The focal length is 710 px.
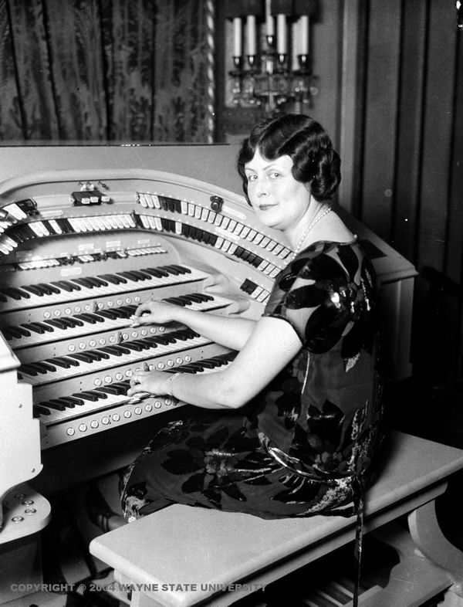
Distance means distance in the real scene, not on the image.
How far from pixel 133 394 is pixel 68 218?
56 cm

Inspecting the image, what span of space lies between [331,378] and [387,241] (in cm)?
315

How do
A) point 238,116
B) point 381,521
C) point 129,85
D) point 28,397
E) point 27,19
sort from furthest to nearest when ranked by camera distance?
point 238,116 > point 129,85 > point 27,19 > point 381,521 > point 28,397

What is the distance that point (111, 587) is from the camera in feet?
7.98

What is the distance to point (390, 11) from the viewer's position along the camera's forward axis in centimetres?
443

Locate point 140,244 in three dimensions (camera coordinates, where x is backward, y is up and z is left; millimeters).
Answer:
(-2459, 204, 315)

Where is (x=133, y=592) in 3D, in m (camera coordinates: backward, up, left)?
(-1.63, -0.66, 0.22)

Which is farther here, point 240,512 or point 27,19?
point 27,19

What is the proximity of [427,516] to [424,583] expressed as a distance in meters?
0.21

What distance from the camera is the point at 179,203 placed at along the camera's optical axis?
2447mm

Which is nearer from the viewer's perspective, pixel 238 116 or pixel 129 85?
pixel 129 85

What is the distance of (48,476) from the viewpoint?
8.82 feet

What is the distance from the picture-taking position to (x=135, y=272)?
7.77ft

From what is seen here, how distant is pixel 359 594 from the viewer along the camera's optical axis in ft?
7.56

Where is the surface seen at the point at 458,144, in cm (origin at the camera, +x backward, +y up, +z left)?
(-436, 97, -139)

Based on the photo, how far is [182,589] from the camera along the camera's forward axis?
59.5 inches

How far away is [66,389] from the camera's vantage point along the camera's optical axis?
2029 millimetres

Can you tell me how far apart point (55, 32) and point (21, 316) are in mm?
1933

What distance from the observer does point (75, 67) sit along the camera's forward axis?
3.53m

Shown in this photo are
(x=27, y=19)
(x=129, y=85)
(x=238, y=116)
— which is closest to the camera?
(x=27, y=19)

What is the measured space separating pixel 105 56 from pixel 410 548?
2787mm

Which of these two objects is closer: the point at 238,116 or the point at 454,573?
the point at 454,573

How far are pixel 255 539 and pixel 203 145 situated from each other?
1.50 m
